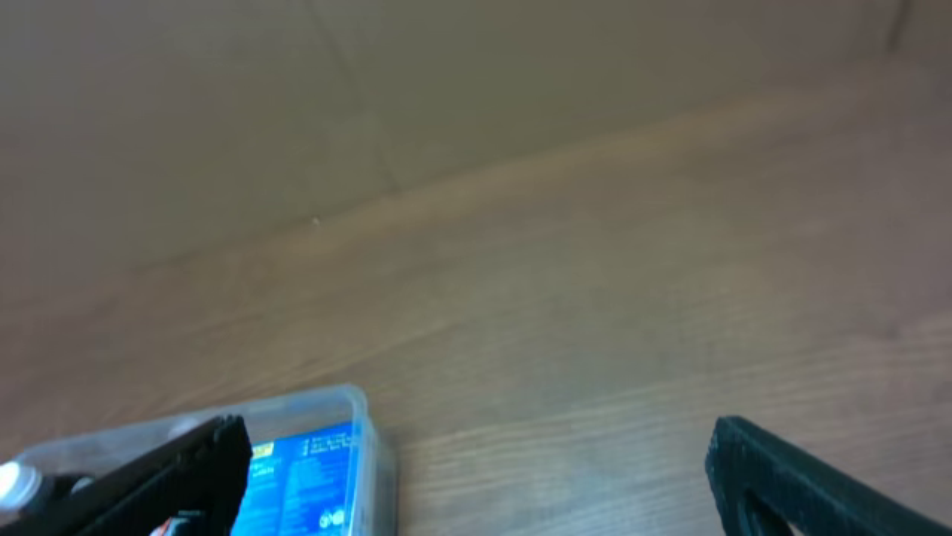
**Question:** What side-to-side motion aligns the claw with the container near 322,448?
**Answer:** left: 11.5 cm

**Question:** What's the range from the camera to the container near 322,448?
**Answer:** 36.6 cm

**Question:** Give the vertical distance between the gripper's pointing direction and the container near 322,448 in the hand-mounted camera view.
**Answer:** down: 20.7 cm

